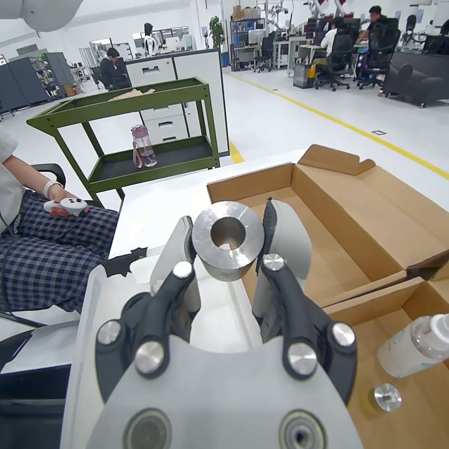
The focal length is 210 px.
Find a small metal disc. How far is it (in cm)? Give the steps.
Location: (388, 397)
Opposite edges: (381, 384), (393, 410)
Size in pixels = sqrt((393 - 381)^2 + (410 - 384)^2) = 29 px
Actual size ≈ 2.4 cm
Depth = focal length * actual size / size in pixels = 210 * 2.4 / 29 = 17.4 cm
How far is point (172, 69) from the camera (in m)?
1.577
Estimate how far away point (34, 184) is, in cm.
62.0
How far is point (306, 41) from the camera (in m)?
3.997
